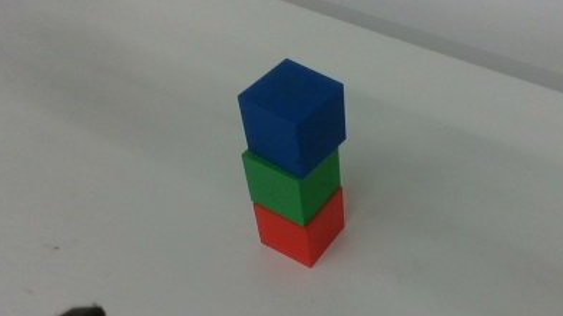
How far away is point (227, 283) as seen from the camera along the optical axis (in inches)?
19.64

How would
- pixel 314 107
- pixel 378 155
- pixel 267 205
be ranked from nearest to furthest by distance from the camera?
pixel 314 107 < pixel 267 205 < pixel 378 155

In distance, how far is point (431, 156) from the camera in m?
0.581

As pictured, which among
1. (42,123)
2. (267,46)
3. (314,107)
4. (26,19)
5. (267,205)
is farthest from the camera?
(26,19)

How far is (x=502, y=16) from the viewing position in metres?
0.691

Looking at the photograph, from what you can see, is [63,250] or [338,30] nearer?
[63,250]

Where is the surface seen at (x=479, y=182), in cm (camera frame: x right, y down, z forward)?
(17.3, 2.1, 55.6)

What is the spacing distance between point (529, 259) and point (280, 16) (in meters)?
0.402

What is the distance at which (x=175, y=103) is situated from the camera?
0.655 meters

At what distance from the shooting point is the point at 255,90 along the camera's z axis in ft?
1.412

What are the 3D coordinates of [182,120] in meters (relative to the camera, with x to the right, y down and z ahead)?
(-0.095, -0.036, 0.637)

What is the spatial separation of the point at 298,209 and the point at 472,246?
0.154 metres

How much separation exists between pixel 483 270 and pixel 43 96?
461 mm

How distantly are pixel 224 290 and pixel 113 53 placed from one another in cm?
33.9

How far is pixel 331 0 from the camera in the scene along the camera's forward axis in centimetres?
80.6

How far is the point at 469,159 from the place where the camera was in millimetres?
576

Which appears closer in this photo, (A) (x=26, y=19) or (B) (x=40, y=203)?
(B) (x=40, y=203)

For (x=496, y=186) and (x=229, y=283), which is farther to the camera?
(x=496, y=186)

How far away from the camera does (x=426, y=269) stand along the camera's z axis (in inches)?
19.45

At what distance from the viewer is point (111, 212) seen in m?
0.560

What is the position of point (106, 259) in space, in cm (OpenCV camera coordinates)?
(-13.8, 8.1, 52.4)

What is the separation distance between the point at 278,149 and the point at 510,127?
27.8cm

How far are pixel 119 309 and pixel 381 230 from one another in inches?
8.36
